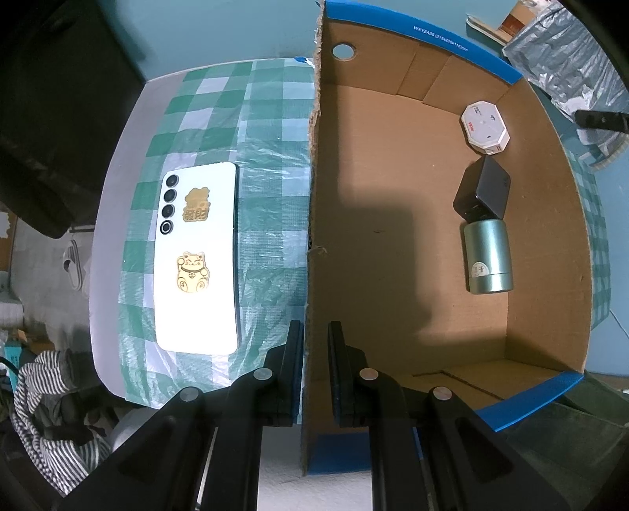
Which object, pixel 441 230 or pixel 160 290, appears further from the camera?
pixel 441 230

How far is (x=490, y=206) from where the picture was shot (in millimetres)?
167

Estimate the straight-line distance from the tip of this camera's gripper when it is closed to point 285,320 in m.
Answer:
0.055

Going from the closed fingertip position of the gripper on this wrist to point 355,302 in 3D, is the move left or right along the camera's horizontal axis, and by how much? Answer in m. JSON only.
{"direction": "right", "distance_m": 0.034}

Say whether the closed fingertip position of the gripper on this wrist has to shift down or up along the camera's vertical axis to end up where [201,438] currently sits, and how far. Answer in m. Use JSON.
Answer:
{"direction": "down", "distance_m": 0.021}

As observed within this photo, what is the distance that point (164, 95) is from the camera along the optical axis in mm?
203

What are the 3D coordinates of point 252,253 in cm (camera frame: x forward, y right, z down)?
(18.6, -4.8, -0.8)

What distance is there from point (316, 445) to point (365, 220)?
16.5 centimetres

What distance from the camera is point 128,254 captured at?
178 mm

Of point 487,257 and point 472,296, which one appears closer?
point 487,257

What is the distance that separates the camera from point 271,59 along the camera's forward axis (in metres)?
0.218

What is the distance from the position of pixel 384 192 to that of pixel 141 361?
26.8 centimetres

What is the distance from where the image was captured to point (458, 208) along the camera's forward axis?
0.197m

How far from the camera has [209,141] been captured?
0.197 metres

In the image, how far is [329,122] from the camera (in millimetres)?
206

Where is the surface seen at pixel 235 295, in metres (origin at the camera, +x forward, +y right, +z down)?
(0.180, -0.060, 0.024)

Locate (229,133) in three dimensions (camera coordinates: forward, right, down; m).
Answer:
(0.199, -0.080, -0.126)

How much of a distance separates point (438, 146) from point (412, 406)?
0.249m

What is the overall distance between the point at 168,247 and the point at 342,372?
0.565ft

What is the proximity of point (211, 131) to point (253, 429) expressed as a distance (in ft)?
0.802

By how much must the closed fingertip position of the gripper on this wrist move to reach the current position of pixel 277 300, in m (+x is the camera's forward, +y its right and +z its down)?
(0.052, -0.027, -0.007)

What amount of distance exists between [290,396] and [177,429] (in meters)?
0.039

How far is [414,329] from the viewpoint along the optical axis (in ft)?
0.608

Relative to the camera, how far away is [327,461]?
79 millimetres
